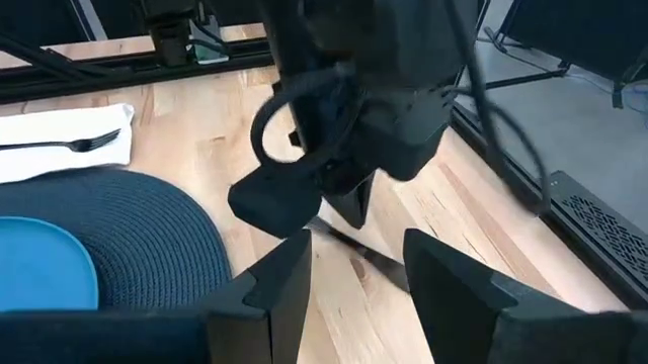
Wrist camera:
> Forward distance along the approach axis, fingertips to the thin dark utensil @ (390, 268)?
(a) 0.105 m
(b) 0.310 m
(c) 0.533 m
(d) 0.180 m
(d) 0.180 m
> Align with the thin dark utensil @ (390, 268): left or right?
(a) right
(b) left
(a) right
